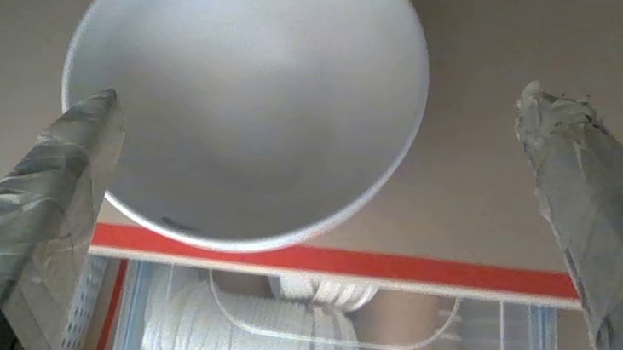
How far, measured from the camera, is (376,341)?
0.410m

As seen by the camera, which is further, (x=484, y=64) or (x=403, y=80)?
(x=484, y=64)

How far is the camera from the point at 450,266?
211 mm

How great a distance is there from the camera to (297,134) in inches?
8.77

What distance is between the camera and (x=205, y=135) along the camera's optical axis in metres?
0.218

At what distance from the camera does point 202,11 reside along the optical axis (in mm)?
221

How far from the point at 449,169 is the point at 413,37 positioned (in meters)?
0.067

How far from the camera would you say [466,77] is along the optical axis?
24.4 cm

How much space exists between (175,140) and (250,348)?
0.795ft

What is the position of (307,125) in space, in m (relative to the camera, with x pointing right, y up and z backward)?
(-0.003, 0.020, -0.222)

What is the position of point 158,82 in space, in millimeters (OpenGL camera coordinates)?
(-59, 36, -205)

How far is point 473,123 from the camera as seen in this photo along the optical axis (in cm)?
23.6

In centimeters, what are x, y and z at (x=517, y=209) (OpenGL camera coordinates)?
(8.0, -1.3, -22.2)

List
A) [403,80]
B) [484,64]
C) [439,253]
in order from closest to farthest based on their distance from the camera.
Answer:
1. [403,80]
2. [439,253]
3. [484,64]

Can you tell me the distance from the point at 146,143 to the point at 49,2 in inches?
4.85

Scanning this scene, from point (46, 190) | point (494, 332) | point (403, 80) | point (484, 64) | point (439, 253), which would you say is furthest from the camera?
point (494, 332)

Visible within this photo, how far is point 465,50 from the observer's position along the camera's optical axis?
249 millimetres

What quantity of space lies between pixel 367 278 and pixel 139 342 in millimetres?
255

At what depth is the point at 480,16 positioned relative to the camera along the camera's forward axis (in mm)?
254

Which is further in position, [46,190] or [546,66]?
[546,66]

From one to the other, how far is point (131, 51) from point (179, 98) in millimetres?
25

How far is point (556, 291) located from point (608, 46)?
0.376ft
